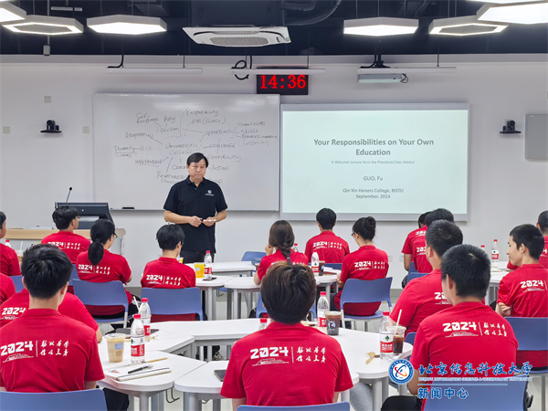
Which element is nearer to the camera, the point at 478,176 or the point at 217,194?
the point at 217,194

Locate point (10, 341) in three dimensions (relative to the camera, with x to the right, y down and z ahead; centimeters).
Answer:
(-96, 50, 189)

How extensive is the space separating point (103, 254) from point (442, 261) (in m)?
2.80

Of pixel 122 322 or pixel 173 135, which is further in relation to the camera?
pixel 173 135

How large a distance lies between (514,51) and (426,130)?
152 cm

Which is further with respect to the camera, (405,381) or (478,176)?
(478,176)

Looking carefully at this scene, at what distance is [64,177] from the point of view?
286 inches

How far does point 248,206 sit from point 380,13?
9.88ft

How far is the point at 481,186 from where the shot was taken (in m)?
7.04

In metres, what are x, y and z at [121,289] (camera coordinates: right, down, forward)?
(-1.18, 0.66, 4.01)

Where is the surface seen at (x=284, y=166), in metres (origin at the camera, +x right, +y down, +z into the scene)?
(0.14, -0.53, 7.10)

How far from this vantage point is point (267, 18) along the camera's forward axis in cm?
492

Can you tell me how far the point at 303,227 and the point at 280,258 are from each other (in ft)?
10.6

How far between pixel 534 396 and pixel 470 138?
158 inches

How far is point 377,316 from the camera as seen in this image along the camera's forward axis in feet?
14.5

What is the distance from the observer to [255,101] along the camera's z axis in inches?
278

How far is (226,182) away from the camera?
714cm

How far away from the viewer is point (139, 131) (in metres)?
7.12

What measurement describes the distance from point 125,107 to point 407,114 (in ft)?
12.7

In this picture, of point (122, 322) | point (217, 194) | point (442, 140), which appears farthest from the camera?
point (442, 140)

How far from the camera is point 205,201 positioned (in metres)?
5.48

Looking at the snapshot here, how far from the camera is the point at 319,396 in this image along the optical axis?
1738mm

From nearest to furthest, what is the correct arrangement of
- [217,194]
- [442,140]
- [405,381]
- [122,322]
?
[405,381] < [122,322] < [217,194] < [442,140]
